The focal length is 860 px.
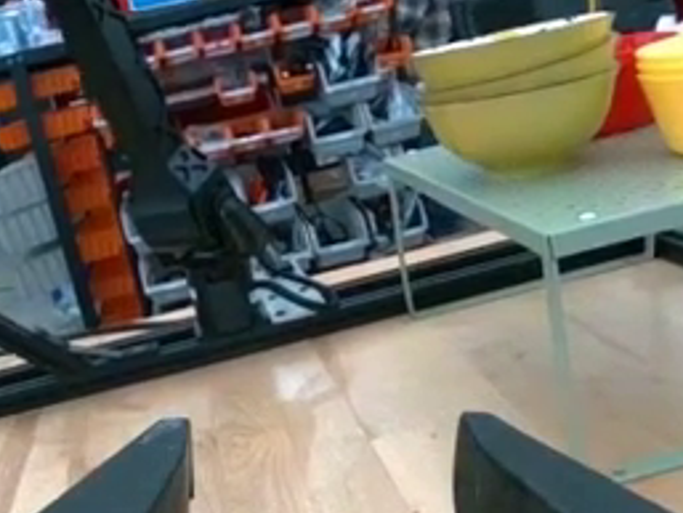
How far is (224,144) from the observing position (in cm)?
231.8

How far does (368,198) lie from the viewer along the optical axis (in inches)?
93.49

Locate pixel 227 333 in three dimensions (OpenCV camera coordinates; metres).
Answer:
(-0.100, 0.067, 0.733)

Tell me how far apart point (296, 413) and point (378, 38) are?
1.84 meters

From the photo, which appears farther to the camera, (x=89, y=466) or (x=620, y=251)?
(x=620, y=251)

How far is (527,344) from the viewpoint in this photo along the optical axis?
64.2 centimetres

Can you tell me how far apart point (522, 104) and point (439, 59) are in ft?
0.17

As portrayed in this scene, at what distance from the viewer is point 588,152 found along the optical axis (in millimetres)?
546

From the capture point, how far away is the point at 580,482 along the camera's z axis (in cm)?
8.6

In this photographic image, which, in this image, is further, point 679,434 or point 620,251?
point 620,251

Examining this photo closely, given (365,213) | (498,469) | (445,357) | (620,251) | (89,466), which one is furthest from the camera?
(365,213)

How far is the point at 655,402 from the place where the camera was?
1.706 ft

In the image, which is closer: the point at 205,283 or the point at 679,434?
the point at 679,434

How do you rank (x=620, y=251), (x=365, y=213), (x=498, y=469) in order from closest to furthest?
(x=498, y=469)
(x=620, y=251)
(x=365, y=213)

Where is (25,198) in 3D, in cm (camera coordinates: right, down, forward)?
(-100.7, -18.6, 264.2)

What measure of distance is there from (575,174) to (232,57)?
186.8 cm

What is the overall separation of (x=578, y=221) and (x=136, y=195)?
38.0cm

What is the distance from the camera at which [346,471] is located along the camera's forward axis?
19.95 inches

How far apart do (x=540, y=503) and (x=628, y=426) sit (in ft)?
1.47

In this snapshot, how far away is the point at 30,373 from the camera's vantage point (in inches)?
28.43

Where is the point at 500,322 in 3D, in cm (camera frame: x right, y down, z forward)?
(12.2, 5.3, 69.1)

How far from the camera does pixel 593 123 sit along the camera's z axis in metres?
0.52

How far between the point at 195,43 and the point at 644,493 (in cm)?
197.7
